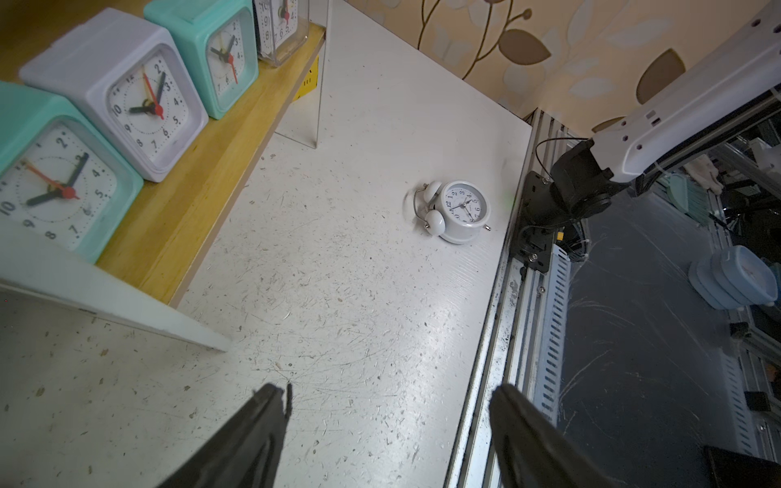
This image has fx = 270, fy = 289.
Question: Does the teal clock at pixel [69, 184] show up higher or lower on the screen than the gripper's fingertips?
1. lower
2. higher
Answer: 2.

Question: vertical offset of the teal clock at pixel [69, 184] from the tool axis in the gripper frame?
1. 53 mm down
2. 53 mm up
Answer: 2.

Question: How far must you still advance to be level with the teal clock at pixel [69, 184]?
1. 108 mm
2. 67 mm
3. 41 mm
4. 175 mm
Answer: 2.

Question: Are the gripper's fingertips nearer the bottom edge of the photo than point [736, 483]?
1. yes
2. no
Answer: 2.

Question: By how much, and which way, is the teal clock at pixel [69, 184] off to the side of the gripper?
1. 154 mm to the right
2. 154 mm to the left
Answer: 2.

